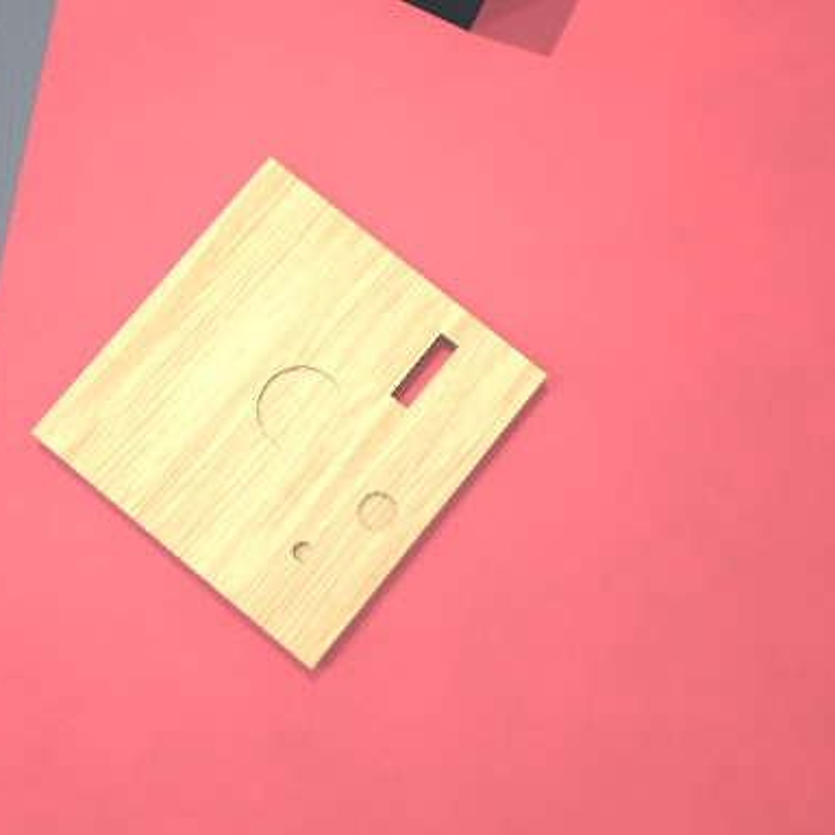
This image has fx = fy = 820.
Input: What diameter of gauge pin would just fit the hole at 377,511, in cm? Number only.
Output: 2.3
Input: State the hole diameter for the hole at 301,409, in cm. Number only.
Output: 5.1
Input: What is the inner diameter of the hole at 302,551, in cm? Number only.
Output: 1.2
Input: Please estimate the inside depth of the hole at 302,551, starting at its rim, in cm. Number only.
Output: 0.7
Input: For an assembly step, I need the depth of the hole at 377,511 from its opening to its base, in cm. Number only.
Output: 0.6
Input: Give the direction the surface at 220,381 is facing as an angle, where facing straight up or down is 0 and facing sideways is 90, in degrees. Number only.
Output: 0
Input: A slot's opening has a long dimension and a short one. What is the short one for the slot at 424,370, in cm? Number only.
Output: 1.3
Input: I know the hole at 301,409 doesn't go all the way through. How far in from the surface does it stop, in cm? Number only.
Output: 0.4
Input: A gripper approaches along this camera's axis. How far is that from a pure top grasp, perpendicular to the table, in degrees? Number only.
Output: 7
